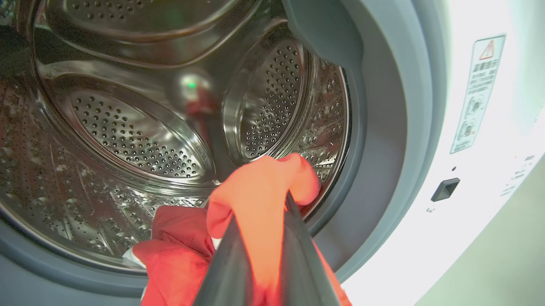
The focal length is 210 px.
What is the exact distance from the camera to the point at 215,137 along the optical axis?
452 mm

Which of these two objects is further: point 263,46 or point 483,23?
point 263,46

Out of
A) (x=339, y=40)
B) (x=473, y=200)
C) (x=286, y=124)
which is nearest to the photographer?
(x=339, y=40)

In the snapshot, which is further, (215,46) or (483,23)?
(215,46)

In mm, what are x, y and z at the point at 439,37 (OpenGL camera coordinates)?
(65, 44, -78)

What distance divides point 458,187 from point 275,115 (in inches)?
13.74

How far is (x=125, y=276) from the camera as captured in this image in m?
0.216

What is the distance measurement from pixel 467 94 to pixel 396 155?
0.050 metres

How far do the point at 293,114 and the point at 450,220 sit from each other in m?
0.343

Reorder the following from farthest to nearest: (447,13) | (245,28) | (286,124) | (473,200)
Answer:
1. (286,124)
2. (245,28)
3. (473,200)
4. (447,13)

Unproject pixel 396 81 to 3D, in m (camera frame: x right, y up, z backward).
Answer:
(0.060, 0.033, -0.099)

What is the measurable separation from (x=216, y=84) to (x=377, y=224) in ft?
1.127

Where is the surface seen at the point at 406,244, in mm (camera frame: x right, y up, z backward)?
(125, -89, -191)

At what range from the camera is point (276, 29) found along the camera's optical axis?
1.192 ft

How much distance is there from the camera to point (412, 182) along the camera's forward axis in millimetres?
133

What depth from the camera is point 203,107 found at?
41.1cm

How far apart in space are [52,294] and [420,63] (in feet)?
0.956

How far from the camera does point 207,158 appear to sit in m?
0.470

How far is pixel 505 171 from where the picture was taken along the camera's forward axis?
151mm

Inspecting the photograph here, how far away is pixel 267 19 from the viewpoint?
0.346 metres

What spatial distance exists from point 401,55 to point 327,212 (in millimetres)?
178

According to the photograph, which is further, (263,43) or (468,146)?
(263,43)

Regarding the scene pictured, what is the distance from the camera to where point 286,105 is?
460 mm
